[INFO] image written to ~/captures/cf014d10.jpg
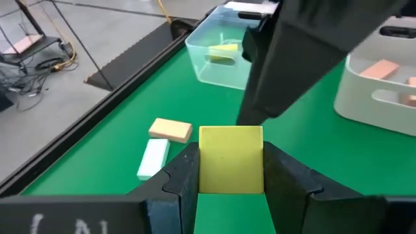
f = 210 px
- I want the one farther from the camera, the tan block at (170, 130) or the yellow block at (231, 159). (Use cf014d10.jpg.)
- the tan block
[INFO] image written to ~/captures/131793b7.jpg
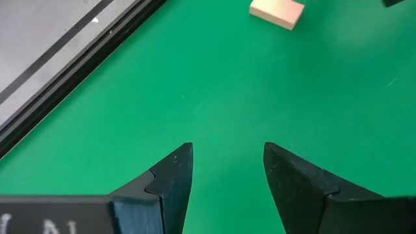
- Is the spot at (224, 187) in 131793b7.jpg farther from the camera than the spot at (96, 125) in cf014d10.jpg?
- no
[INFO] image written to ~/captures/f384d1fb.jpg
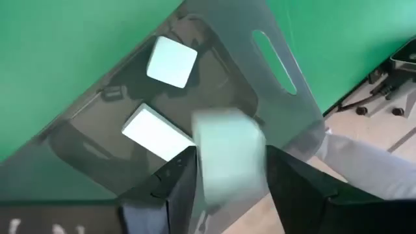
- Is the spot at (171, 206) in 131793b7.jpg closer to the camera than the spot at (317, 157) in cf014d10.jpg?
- yes
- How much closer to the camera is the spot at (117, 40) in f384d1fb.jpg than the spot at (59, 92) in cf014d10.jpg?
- 176.4 cm
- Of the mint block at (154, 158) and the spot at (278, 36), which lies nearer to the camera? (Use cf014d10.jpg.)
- the spot at (278, 36)
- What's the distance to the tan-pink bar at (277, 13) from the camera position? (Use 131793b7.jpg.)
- approximately 26.2 cm
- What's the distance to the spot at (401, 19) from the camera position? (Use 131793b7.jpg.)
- approximately 25.4 cm
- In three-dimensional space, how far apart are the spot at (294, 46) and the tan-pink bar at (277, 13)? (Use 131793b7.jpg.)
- approximately 4.7 cm
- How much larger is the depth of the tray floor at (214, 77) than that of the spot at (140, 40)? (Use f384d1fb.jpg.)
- approximately 3.3 cm
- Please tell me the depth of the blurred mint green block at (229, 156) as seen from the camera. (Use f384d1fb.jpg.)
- approximately 9.3 cm
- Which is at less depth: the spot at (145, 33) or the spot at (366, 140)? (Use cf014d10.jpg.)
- the spot at (366, 140)
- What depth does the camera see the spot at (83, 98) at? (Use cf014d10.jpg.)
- approximately 183.4 cm
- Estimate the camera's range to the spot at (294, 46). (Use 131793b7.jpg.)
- approximately 26.4 cm
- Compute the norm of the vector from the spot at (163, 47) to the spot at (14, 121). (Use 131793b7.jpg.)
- approximately 21.6 cm
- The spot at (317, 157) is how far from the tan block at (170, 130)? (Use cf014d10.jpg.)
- approximately 21.2 cm
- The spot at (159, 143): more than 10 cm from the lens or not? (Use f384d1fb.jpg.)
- yes
